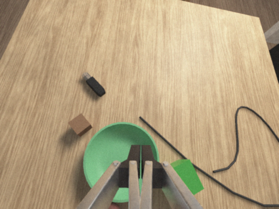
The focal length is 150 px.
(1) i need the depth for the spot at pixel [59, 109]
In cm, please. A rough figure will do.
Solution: 26 centimeters
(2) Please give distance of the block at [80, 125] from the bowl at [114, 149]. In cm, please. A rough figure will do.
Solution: 7 centimeters
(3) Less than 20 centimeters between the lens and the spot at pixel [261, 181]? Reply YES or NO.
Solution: NO
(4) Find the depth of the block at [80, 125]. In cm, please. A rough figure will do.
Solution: 23 centimeters
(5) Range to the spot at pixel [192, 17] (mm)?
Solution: 395 millimeters
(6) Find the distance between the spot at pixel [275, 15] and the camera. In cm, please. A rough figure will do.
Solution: 177 centimeters
